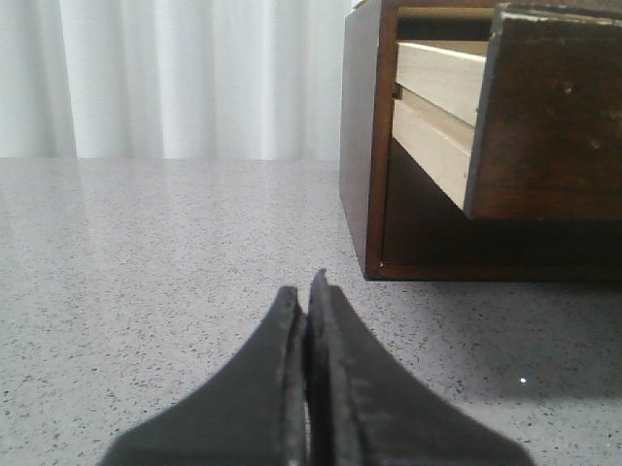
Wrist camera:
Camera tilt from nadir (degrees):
69
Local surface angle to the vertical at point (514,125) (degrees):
1
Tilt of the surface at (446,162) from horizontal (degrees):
89
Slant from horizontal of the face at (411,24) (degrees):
46
